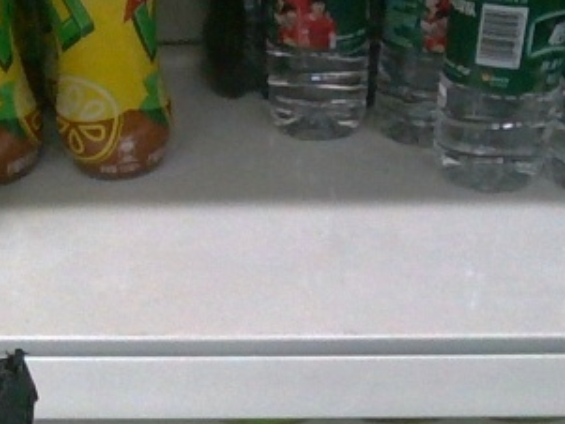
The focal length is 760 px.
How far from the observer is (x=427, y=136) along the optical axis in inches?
18.68

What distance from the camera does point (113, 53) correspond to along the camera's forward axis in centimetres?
39.8

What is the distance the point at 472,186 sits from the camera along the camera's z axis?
0.432 m

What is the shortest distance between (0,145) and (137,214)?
3.50 inches

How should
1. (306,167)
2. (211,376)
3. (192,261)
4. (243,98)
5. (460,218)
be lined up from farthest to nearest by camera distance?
(243,98) > (306,167) > (460,218) > (192,261) > (211,376)

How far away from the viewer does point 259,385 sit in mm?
320

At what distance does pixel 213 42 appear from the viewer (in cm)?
53.7

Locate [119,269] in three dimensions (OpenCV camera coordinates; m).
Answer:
(-0.079, 0.028, 0.364)

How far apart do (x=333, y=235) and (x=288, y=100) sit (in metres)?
0.126

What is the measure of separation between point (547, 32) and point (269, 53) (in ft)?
0.566

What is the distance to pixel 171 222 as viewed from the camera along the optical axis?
40.1 cm

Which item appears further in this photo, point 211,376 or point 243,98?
point 243,98

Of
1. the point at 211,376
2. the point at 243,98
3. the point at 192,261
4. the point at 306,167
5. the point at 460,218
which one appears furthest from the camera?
the point at 243,98

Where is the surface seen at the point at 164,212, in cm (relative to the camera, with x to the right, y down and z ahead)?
(-6.5, 0.1, 40.9)

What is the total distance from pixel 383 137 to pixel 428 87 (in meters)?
0.049

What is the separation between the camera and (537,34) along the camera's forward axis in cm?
37.9

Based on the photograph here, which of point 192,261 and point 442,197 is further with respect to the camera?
point 442,197

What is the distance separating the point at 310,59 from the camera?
460 millimetres

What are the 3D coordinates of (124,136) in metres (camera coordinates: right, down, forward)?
(-0.088, -0.043, 0.420)

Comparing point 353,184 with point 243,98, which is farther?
point 243,98

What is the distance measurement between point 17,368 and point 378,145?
40.6 cm

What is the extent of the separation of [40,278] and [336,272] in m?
0.141

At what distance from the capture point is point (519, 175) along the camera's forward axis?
426mm
